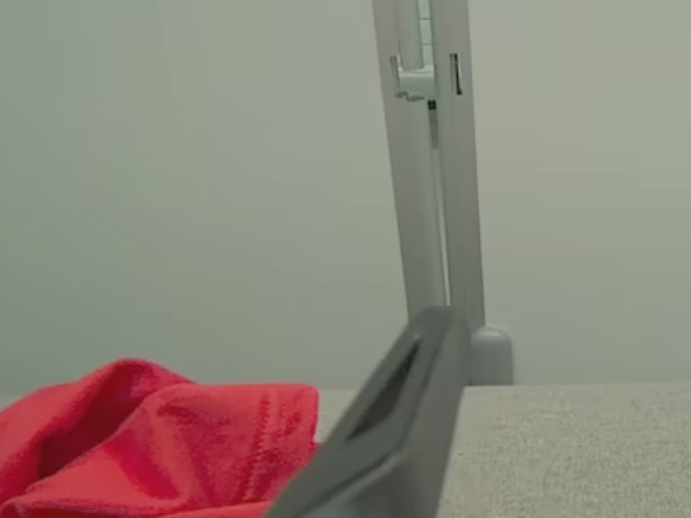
measured depth of the point at [626, 112]: 0.583m
the point at [578, 124] depth value: 0.597m
the point at [514, 251] rearward offset from the point at [568, 410]: 0.235m
